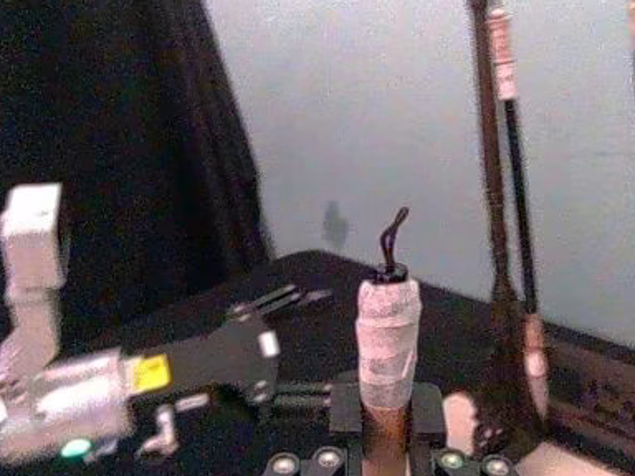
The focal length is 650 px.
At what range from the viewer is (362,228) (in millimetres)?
890

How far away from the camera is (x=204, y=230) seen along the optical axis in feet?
3.596

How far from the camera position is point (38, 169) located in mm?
951

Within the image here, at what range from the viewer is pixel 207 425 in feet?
2.005

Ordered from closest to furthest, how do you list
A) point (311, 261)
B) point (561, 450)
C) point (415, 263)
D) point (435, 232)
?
point (561, 450) → point (435, 232) → point (415, 263) → point (311, 261)

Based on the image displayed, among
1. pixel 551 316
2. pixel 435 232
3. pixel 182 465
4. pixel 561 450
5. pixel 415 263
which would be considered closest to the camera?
pixel 561 450

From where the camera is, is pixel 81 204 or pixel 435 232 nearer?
pixel 435 232

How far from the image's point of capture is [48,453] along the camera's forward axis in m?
0.416

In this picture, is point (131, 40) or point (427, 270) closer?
point (427, 270)

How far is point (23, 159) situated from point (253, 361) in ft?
2.140

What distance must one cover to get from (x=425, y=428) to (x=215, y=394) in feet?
1.023

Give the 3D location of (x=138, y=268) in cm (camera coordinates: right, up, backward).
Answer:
(-28.2, -4.7, -105.2)

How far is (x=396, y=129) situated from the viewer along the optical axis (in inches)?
29.54

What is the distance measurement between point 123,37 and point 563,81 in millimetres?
692

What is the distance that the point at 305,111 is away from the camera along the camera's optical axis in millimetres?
897

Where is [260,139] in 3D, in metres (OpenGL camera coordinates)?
(-0.089, 0.156, -1.030)

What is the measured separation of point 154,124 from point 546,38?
0.668 metres

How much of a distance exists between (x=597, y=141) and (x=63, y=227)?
0.421 meters

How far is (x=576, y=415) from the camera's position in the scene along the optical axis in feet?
1.374

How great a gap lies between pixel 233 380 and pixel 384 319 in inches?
12.07

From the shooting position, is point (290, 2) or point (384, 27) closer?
point (384, 27)

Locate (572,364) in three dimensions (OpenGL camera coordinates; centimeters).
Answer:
(16.0, -7.9, -40.4)

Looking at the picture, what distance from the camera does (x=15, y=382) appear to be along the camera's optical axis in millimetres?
401
